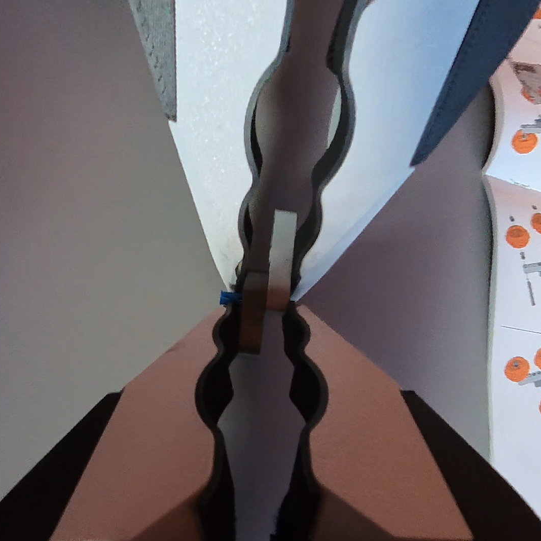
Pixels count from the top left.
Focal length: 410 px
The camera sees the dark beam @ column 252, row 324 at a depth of 13.5 cm.
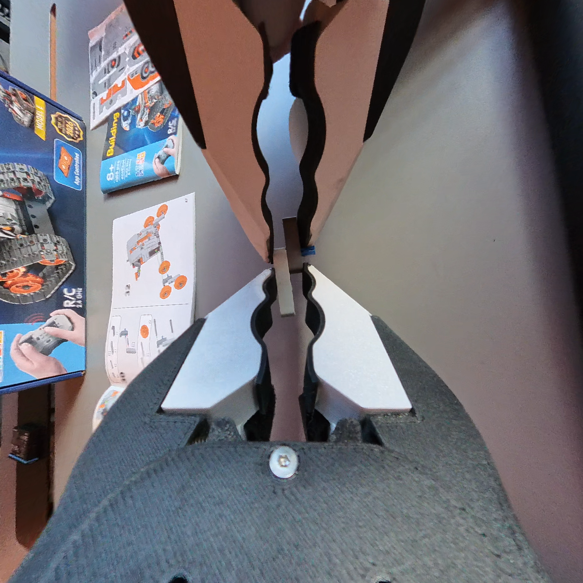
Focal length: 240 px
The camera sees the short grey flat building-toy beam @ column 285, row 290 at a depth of 13.2 cm.
